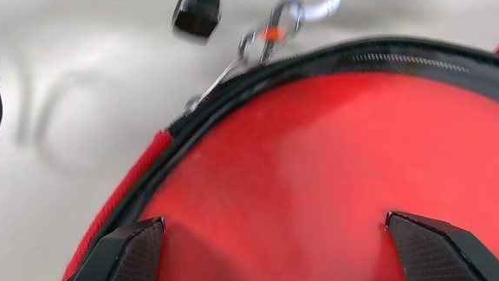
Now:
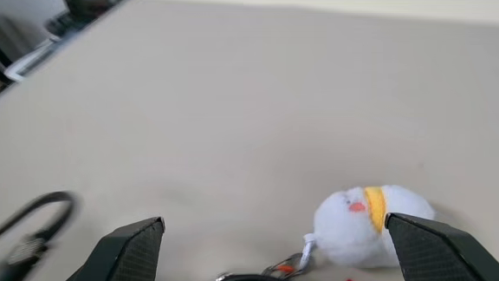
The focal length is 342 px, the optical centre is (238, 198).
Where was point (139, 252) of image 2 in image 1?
on the gripper
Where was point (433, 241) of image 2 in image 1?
on the gripper
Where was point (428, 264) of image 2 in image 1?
on the gripper
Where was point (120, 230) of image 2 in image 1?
on the gripper
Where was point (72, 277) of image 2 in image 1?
on the gripper
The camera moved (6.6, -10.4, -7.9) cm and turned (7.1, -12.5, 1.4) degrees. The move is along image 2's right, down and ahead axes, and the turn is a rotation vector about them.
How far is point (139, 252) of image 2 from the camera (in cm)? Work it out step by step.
Same point in image 1: it moves with the camera, so can't triangulate
Depth ≈ 8.3 cm
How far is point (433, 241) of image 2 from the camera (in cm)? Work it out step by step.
Same point in image 1: it moves with the camera, so can't triangulate
Depth ≈ 8.0 cm
